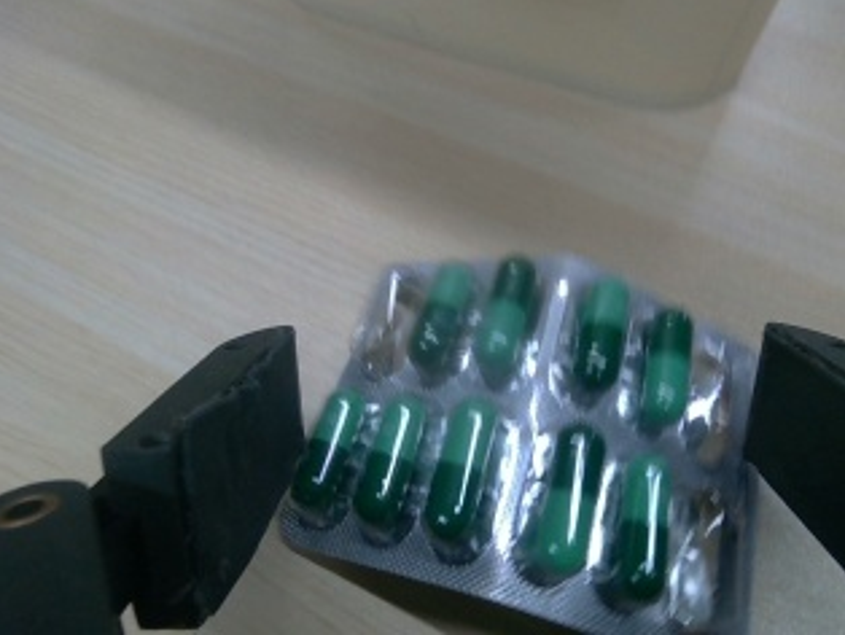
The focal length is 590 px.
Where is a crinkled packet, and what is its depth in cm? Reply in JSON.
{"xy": [523, 474], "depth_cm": 8.9}
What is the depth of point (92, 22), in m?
0.167
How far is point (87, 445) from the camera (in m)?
0.107
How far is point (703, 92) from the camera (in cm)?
15.0
